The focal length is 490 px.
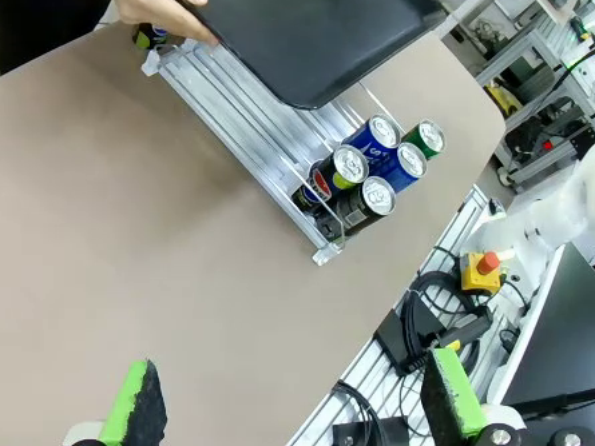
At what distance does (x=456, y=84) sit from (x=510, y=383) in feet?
2.15

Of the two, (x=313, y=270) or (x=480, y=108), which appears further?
(x=480, y=108)

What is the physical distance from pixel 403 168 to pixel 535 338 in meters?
0.62

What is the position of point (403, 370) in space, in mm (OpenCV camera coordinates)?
(194, 266, 837)

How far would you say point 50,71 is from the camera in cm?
57.1

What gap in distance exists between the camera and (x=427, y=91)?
956 millimetres

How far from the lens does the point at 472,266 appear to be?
958 millimetres

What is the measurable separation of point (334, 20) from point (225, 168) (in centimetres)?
24.7

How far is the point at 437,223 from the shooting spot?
819mm

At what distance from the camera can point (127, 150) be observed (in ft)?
1.93

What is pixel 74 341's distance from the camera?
1.562 ft

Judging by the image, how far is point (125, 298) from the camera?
522 mm

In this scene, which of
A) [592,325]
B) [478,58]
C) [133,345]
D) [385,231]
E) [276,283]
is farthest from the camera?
[478,58]

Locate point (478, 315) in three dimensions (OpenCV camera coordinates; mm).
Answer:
(380, 192, 955)

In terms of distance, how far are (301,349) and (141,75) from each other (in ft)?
1.43

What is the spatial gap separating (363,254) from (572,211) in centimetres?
49.9

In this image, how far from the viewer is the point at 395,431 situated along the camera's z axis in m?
0.78

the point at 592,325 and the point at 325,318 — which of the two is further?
the point at 592,325

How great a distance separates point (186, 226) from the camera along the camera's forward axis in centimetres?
59.1

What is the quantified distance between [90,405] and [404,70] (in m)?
0.83

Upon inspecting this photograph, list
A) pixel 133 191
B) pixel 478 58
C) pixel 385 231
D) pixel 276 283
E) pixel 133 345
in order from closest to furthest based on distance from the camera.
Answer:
pixel 133 345
pixel 133 191
pixel 276 283
pixel 385 231
pixel 478 58

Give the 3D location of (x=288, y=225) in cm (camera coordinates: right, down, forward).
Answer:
(-1.3, 0.3, 66.5)

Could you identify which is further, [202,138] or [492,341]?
[492,341]
